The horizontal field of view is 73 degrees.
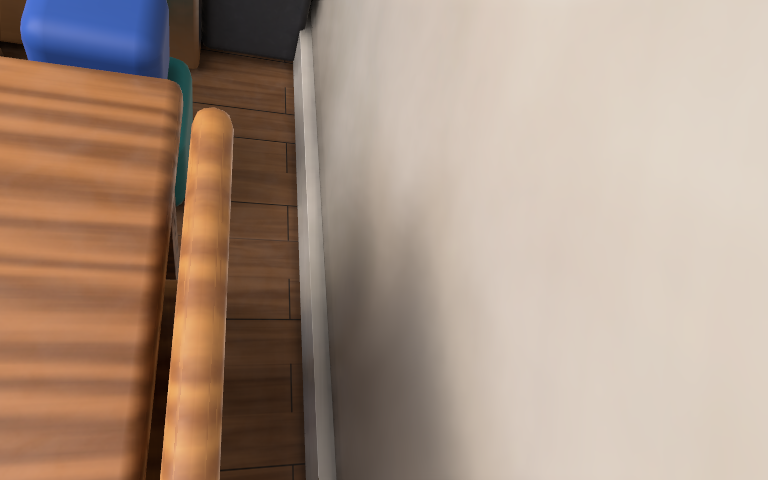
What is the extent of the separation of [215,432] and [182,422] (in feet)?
0.081

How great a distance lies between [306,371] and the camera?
128.2cm

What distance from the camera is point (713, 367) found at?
29.5 cm

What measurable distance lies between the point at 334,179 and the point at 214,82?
2.325 feet

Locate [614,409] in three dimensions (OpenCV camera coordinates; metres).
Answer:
(0.162, 0.119, 0.365)

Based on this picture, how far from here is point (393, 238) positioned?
83.5 centimetres

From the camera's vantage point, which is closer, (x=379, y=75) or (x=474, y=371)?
(x=474, y=371)

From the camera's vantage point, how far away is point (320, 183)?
1.451 m

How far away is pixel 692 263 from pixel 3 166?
2.214 ft

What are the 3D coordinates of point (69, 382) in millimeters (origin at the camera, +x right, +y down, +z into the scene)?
(-302, 137, 500)

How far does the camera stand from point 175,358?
1.298 ft

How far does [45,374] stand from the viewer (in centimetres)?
49.7

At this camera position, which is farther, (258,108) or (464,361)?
(258,108)

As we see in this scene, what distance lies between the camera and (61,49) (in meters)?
0.978

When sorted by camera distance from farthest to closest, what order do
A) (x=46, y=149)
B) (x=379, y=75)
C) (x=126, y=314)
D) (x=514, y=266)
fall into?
(x=379, y=75) > (x=46, y=149) > (x=126, y=314) > (x=514, y=266)

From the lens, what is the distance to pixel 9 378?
0.487 metres

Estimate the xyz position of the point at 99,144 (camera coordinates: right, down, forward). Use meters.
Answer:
(-0.345, -0.116, 0.631)

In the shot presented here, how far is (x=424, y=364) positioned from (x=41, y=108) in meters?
0.573

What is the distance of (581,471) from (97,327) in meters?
0.471

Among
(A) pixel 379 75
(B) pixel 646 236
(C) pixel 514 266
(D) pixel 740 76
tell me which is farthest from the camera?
(A) pixel 379 75

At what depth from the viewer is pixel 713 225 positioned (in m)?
0.300

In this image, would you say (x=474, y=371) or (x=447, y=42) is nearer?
(x=474, y=371)

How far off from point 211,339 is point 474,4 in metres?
0.470
